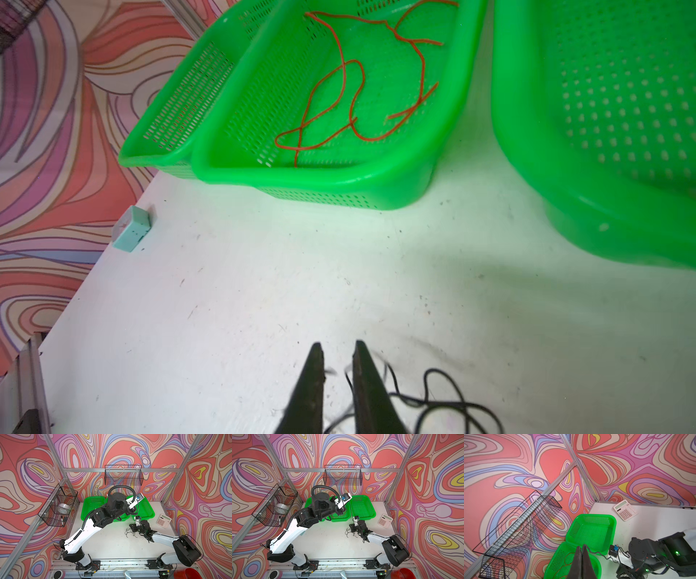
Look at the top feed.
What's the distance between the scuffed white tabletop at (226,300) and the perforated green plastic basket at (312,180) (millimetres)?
~202 millimetres
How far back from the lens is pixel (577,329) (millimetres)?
~136 millimetres
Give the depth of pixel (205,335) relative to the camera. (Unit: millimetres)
~269 millimetres
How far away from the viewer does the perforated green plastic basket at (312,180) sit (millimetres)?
~150 millimetres
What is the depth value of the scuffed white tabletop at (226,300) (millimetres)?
~278 millimetres
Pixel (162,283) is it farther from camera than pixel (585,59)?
Yes
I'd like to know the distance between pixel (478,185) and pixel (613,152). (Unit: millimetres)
~78 millimetres
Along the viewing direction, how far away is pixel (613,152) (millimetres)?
~158 millimetres
